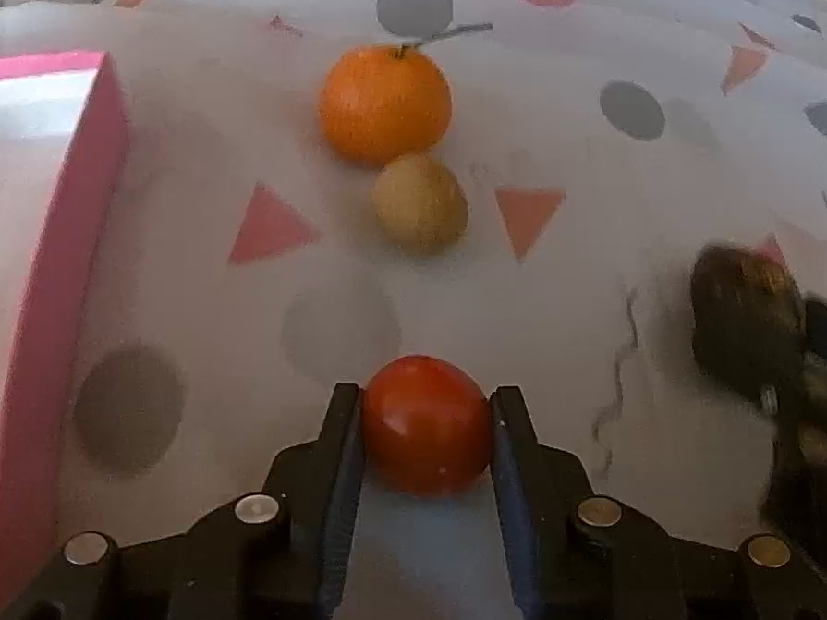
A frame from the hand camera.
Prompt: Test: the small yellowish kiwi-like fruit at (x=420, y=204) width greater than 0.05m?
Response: Nope.

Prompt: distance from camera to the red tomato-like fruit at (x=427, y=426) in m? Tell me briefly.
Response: It's about 0.106m away.

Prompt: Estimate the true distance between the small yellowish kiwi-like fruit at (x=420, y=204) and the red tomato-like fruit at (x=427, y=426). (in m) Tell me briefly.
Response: That's roughly 0.060m.

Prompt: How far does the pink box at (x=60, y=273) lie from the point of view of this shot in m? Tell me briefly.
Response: Roughly 0.112m from the viewpoint.

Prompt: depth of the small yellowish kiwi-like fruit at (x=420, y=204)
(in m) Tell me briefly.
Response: Its depth is about 0.145m.

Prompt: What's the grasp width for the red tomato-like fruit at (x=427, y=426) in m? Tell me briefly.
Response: Just about 0.025m.

